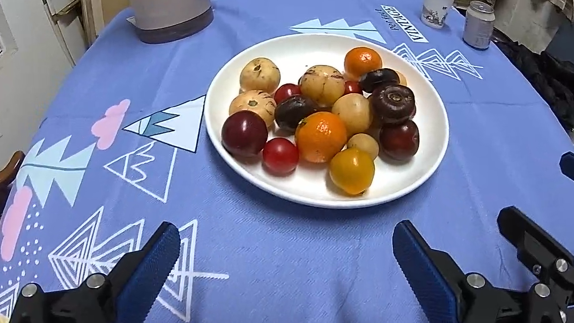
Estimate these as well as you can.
Prompt: Which sits closer to the camera, the paper cup near 439,1 or the round orange fruit near 321,132, in this frame?
Response: Checking the paper cup near 439,1 against the round orange fruit near 321,132, the one with less depth is the round orange fruit.

Prompt: Is the round orange fruit near 321,132 small enough across to fit a 2 centimetres opening?
Response: no

Prompt: Can you measure the paper cup near 439,1 to the white plate near 294,53?
Response: In the real scene, the paper cup near 439,1 and the white plate near 294,53 are separated by 35.7 centimetres, point to point.

